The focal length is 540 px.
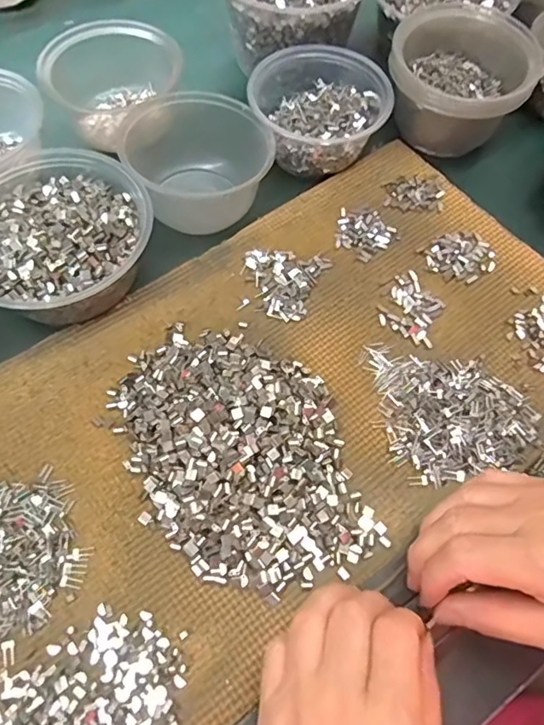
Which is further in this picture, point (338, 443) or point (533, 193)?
point (533, 193)

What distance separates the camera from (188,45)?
0.556m

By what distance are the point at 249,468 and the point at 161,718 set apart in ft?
0.446

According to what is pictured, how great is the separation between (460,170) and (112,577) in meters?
0.480

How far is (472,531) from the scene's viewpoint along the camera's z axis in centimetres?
26.3

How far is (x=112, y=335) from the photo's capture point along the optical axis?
0.382m

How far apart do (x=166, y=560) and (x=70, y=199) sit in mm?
254

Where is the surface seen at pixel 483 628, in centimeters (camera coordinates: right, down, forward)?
(10.4, 13.1, 26.4)

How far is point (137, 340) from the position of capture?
0.381 metres

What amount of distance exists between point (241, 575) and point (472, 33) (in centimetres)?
47.3

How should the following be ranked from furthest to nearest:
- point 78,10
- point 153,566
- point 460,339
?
1. point 78,10
2. point 460,339
3. point 153,566

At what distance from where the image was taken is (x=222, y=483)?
0.317 metres

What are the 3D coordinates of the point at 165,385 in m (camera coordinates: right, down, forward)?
(-0.069, 0.016, 0.348)

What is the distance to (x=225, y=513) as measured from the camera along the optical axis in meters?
0.312

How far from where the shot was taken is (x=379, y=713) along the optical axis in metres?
0.216

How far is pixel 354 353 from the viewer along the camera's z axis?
1.241 ft

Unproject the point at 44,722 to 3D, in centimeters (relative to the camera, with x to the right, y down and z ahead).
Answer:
(-11.5, 18.2, 26.7)

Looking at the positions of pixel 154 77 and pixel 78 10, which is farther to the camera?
pixel 78 10

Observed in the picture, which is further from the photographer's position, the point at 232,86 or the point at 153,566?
the point at 232,86

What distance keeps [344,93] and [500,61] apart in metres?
0.138

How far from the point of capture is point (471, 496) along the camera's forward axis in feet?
0.938

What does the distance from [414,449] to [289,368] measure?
97mm

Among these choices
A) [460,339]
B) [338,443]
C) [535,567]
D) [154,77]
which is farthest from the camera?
[154,77]
